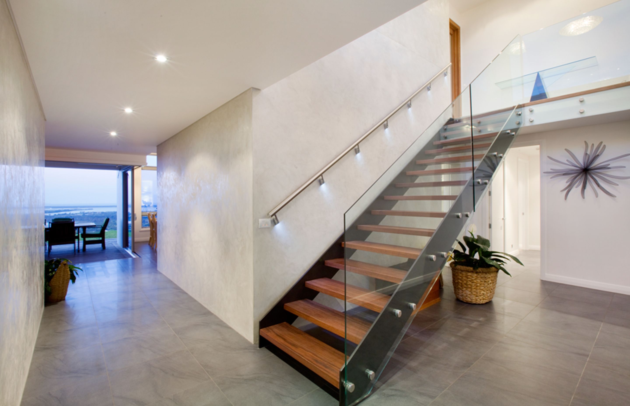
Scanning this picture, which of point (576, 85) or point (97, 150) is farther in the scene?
point (97, 150)

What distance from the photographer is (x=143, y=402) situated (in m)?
2.12

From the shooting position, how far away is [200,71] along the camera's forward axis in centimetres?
255

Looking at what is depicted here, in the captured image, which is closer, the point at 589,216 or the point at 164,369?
the point at 164,369

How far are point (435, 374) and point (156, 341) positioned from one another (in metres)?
2.59

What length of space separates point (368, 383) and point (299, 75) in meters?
2.92

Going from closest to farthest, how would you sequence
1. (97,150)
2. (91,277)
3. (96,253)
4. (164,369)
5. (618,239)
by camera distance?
(164,369), (618,239), (91,277), (97,150), (96,253)

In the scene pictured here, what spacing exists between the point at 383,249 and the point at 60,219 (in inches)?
384

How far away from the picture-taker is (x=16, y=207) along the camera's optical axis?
203 cm

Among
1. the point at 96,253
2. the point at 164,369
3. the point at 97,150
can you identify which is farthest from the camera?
the point at 96,253

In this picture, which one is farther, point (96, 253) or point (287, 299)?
point (96, 253)

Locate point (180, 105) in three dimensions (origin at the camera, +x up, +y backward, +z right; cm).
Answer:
(111, -349, -154)

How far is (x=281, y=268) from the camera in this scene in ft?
10.1

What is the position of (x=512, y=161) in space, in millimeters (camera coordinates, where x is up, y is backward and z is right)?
(1095, -7980, 5162)

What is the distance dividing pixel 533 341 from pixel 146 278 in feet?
18.6

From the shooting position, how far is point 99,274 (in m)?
5.87

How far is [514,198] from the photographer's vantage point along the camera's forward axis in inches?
322

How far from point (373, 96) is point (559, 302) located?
3784 mm

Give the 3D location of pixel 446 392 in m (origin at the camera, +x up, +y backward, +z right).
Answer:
(-1.35, -2.17, 0.94)

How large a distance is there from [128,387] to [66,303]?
2.76 m

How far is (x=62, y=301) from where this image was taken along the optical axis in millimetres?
4297

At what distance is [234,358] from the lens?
2.68 meters

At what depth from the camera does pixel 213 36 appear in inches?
78.8
